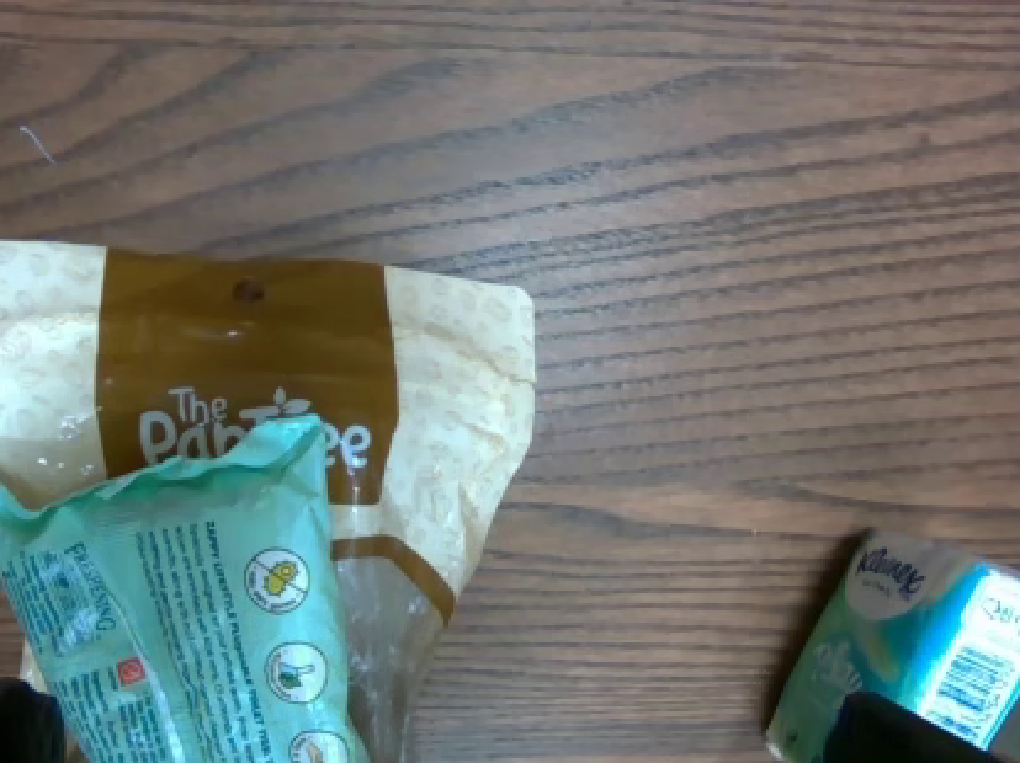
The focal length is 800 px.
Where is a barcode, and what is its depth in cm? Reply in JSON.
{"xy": [979, 680], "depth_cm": 19.0}
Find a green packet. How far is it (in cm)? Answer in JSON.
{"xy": [168, 574], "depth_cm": 15.8}
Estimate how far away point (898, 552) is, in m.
0.221
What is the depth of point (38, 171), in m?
0.212
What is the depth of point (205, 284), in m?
0.196
